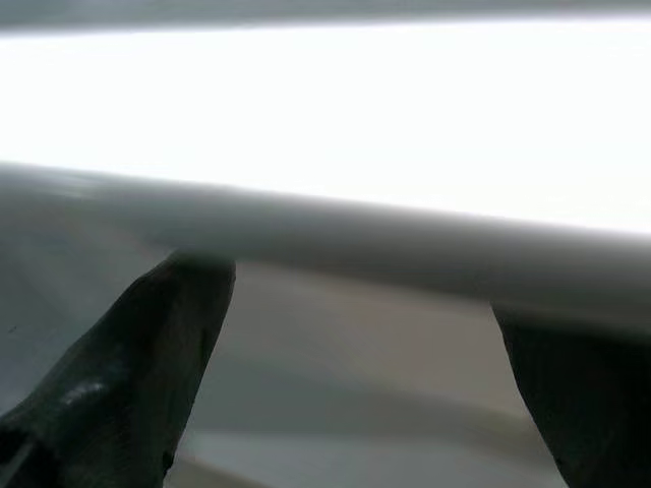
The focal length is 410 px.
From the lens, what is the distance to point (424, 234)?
143 millimetres

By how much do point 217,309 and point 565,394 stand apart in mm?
66

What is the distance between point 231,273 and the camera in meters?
0.088

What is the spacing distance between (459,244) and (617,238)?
0.044 meters

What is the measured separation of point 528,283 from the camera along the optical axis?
124 millimetres

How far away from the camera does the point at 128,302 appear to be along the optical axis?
0.063 meters

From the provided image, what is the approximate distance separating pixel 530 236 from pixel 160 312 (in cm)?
10.9

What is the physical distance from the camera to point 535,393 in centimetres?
7.8

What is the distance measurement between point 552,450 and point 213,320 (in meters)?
0.069

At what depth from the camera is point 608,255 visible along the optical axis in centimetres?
11.8

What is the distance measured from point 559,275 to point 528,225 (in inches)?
0.69

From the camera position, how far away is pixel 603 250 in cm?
11.9

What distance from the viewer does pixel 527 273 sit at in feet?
0.410

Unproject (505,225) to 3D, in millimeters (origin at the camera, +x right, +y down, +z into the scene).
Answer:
(57, -5, 131)

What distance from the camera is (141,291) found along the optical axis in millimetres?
65

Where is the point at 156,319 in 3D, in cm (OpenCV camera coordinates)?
(-2.6, 1.2, 6.3)

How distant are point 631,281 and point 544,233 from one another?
0.082 ft

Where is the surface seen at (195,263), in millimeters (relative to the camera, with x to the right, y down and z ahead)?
(-24, 4, 74)
